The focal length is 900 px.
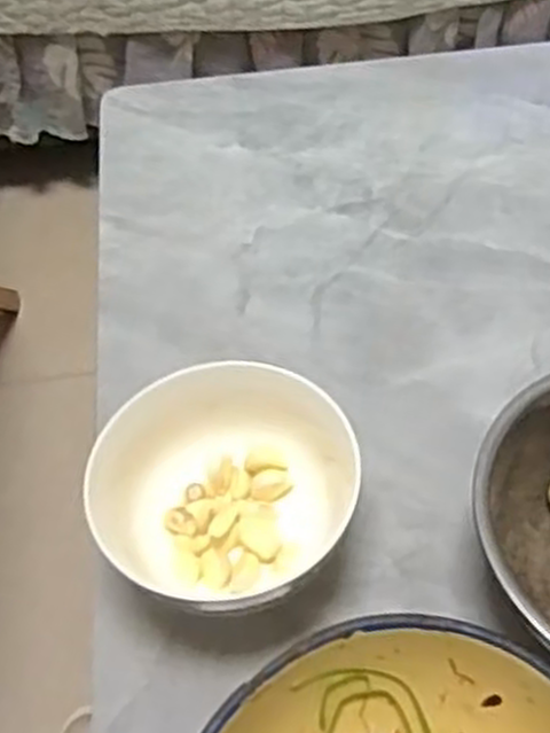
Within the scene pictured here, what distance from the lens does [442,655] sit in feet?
1.386

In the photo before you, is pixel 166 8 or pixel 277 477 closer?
pixel 277 477

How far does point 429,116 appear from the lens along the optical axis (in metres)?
0.773

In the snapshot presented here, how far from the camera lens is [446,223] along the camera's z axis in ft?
2.235

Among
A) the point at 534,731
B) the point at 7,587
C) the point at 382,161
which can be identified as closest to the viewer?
the point at 534,731

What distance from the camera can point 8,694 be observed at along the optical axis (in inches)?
38.11

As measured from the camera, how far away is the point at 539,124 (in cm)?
75.4

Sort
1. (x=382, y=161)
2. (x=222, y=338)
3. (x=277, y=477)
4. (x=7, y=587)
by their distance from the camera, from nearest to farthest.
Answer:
(x=277, y=477), (x=222, y=338), (x=382, y=161), (x=7, y=587)

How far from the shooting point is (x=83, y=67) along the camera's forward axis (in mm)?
1264

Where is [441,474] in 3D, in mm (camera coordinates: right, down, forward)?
(101, 64, 542)

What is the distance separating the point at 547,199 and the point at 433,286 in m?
0.141

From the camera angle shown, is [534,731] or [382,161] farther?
[382,161]

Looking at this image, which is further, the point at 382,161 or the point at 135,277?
the point at 382,161

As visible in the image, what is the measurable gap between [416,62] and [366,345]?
0.341m

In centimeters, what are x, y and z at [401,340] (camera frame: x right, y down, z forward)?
(8.8, -1.9, 61.3)

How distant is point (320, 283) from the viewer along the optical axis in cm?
65.3

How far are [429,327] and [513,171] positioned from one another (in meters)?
0.191

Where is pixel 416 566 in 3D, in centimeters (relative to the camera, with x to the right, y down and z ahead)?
(8.1, 11.1, 51.0)

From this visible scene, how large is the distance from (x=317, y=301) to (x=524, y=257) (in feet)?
0.521

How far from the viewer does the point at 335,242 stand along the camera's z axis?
67.8cm

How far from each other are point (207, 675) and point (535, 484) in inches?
8.29

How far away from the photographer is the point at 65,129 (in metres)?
1.333

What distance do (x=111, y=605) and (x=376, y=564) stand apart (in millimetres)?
146
